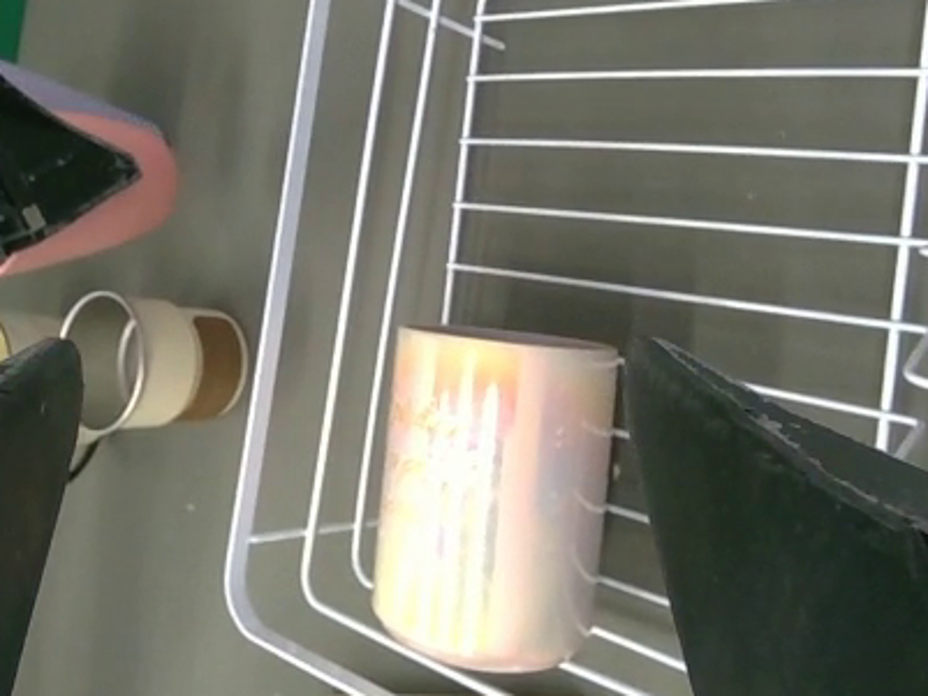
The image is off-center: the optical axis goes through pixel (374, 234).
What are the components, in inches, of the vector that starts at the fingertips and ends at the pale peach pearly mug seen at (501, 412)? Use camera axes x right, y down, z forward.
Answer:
(1.9, 1.6, 6.5)
